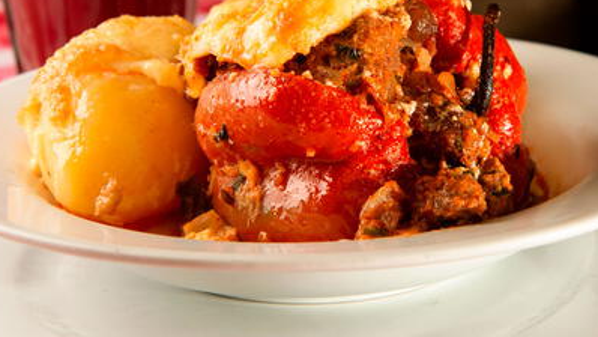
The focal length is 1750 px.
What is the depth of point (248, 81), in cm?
44.1
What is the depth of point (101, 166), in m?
0.468
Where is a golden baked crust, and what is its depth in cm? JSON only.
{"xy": [308, 5], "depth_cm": 44.1}
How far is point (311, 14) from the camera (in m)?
0.440
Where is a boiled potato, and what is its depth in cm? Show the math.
Pixel: (114, 121)
Opposite edges: (104, 221), (126, 17)
Span in the image = √((126 - 104)² + (221 - 17)²) = 205 px
True span ≈ 5.6 cm
Depth = focal length × true span / span in the image = 1750 × 5.6 / 205 = 47.8 cm
